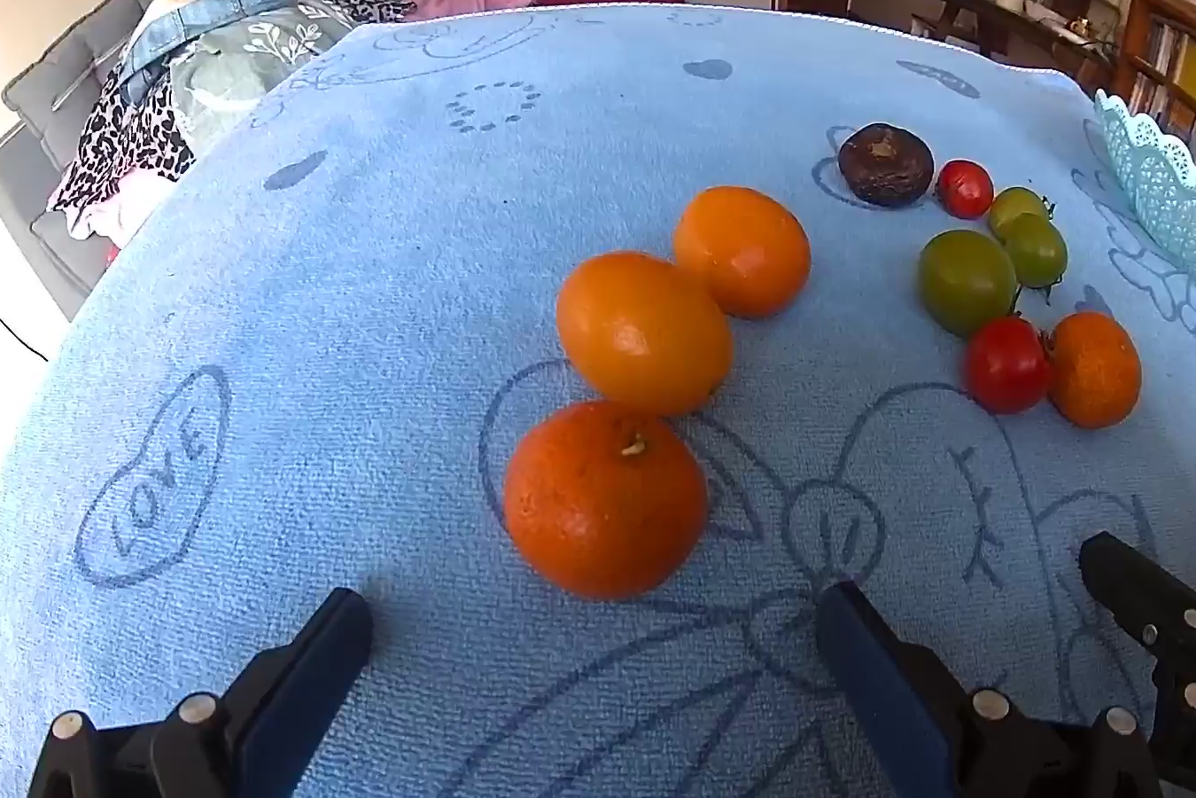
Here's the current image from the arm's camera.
Query: A curtain drawn sideways across the camera's view hides the red tomato near (1005, 367) sooner than the orange near (606, 491). Was it drawn from the left or right? Format: JSON
Result: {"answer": "right"}
Query: Scanning upward from the bottom edge of the image, which of the orange near (606, 491) or the red tomato near (1005, 367) do you hit first? Format: JSON
Result: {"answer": "the orange"}
Query: Would a left-to-right scan of this photo reach the red tomato near (1005, 367) before the orange near (606, 491)? Format: JSON
Result: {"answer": "no"}
